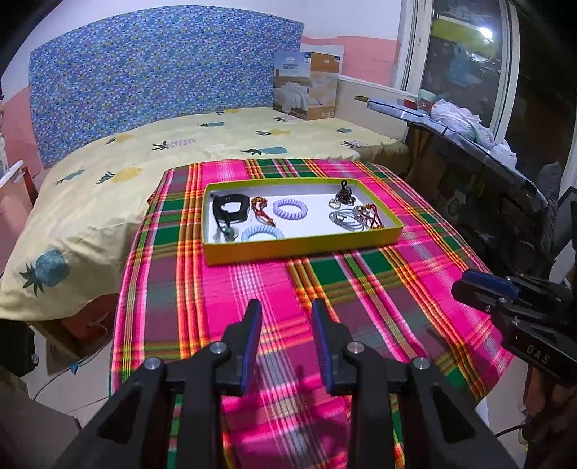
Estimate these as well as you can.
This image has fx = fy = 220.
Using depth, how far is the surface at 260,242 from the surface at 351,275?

116 mm

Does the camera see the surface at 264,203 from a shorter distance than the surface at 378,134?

Yes

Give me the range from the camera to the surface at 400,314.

223 mm

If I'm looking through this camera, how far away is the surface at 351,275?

261 mm

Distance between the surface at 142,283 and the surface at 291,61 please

1601 mm

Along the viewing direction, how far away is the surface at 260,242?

242 mm

